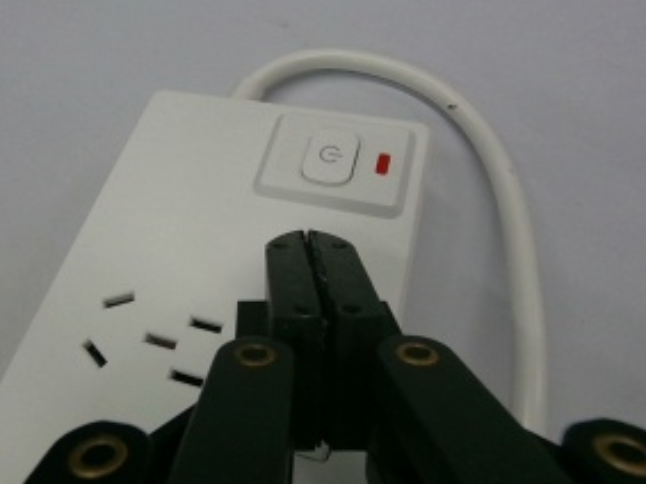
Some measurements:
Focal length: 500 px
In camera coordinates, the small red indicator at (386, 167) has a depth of 13.0 cm.
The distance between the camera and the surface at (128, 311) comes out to 11.3 cm.
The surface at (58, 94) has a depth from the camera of 18.5 cm.
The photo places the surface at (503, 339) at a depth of 13.4 cm.
